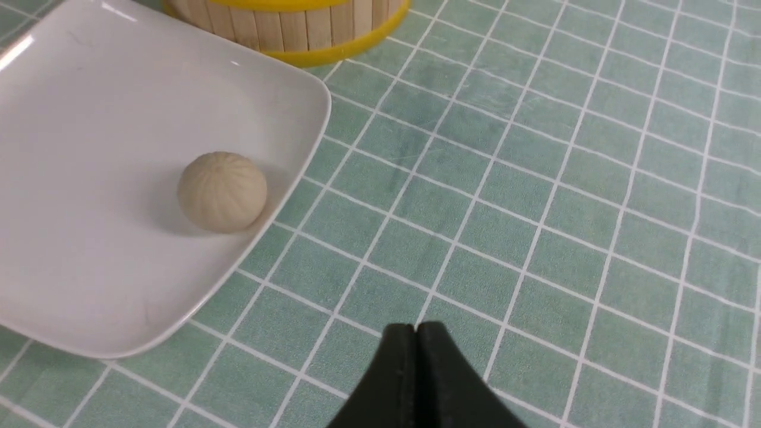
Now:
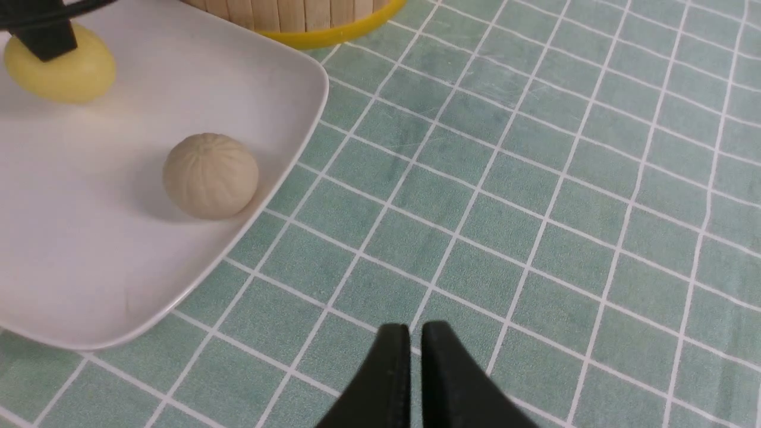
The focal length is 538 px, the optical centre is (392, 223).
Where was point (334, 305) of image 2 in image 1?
[340, 312]
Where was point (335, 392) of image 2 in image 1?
[343, 394]
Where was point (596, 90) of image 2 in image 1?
[588, 99]
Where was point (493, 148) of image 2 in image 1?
[490, 158]
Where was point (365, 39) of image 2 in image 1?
[365, 55]
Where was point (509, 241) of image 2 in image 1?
[506, 247]
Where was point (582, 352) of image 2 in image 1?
[576, 352]
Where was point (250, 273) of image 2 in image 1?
[260, 283]
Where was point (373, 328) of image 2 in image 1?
[377, 333]
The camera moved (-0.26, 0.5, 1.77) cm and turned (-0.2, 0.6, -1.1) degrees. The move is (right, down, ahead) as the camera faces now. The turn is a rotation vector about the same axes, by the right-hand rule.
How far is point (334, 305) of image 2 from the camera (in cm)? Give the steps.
In image 1: (340, 312)
Lens distortion: small
Corrected for the turn = (340, 312) rotated by (0.2, -0.6, 1.1) degrees = (333, 309)
Disparity in y = 309 - 305 = 4 px, too small to triangulate
Estimated depth ~ 30.9 cm
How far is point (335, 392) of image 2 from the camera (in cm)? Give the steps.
In image 1: (343, 394)
Lens distortion: small
Corrected for the turn = (343, 394) rotated by (0.2, -0.6, 1.1) degrees = (334, 391)
Disparity in x = 334 - 335 = -1 px, too small to triangulate
Estimated depth ~ 28.4 cm
